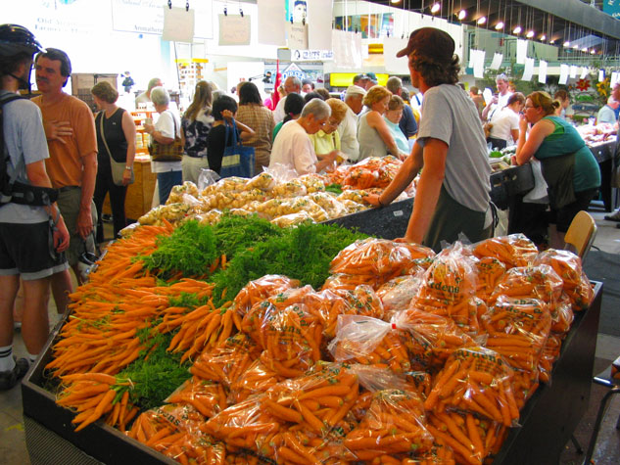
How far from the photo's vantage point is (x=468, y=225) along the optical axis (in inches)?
111

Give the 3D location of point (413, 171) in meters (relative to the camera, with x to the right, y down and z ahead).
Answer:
(0.57, -0.34, 2.84)

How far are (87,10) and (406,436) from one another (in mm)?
13229

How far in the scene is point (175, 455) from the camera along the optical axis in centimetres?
141

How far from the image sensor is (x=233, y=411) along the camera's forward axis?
144cm

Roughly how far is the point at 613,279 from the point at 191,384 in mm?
5229

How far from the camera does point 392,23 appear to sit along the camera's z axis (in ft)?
64.4

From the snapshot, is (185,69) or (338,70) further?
(338,70)

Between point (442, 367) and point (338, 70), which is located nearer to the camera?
point (442, 367)

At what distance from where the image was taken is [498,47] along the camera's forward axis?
22.1m

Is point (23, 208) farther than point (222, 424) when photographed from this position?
Yes

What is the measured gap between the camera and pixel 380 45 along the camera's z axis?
14414 millimetres

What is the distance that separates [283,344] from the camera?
1573 millimetres

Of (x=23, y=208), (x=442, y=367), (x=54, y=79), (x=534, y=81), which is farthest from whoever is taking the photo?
(x=534, y=81)

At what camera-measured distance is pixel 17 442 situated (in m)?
2.77

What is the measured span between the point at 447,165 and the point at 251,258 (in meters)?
1.18

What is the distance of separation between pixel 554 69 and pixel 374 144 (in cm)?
1602

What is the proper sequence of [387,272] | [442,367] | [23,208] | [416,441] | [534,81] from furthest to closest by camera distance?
[534,81] → [23,208] → [387,272] → [442,367] → [416,441]

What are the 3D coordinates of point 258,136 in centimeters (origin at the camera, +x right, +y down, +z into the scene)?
(-62, -115, 619)

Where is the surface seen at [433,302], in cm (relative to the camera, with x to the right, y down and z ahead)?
(40, 23, 166)

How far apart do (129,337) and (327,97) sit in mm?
6306

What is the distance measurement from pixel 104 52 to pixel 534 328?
13775mm

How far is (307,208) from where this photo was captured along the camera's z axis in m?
3.32
